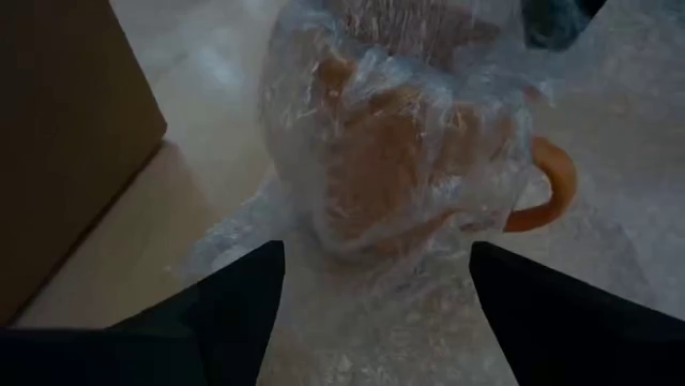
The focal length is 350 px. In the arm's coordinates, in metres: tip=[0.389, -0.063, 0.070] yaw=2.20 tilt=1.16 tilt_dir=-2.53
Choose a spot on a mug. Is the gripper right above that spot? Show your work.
Mug: pixel (428, 161)
Spot straight below the gripper: (361, 346)
Gap right in the image ≈ 0.017 m
Gap up in the image ≈ 0.026 m
Image right, in the arm's axes = (cos(yaw), sin(yaw)) = (cos(2.20), sin(2.20)) = (-0.589, 0.808)
Image up, in the arm's axes = (-sin(yaw), cos(yaw)) = (-0.808, -0.589)
Move = gap right × image right + gap up × image up = 0.017 × (-0.589, 0.808) + 0.026 × (-0.808, -0.589) = (-0.031, -0.002) m
Goal = tip + move = (0.389, -0.063) + (-0.031, -0.002) = (0.358, -0.065) m
Length of the move = √((-0.031)² + (-0.002)²) = 0.031 m
Lined up (within 0.02 m)? 0.031 ≥ 0.02, so no
